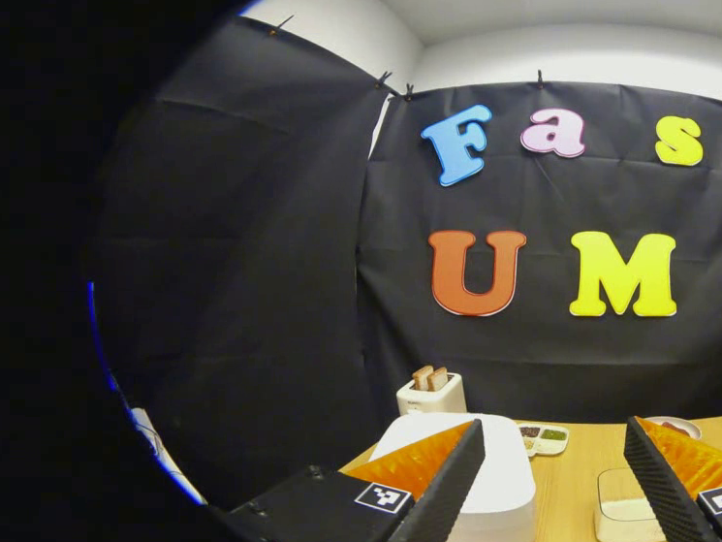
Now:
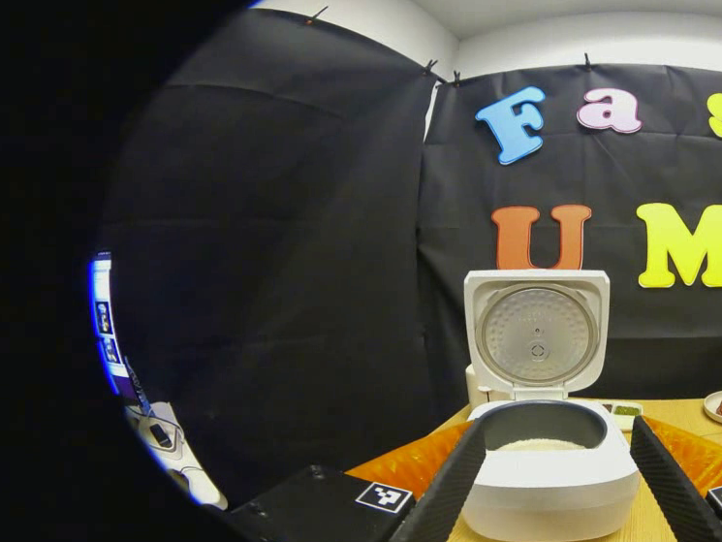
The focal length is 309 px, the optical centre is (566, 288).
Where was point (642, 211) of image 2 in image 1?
[576, 239]
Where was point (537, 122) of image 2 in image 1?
[480, 143]
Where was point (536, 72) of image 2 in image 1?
[487, 88]
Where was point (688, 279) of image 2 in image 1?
[619, 308]
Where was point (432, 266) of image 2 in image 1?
[371, 286]
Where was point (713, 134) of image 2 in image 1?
[658, 159]
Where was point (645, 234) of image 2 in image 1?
[579, 262]
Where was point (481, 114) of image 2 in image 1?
[427, 132]
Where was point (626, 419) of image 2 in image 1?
[551, 443]
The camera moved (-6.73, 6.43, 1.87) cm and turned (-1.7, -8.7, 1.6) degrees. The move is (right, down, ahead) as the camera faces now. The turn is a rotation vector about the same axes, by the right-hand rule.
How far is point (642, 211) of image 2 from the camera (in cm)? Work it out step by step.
In image 1: (576, 239)
Lens distortion: too large to triangulate
Depth ≈ 90.1 cm
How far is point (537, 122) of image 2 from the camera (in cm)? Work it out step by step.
In image 1: (480, 143)
Lens distortion: too large to triangulate
Depth ≈ 93.8 cm
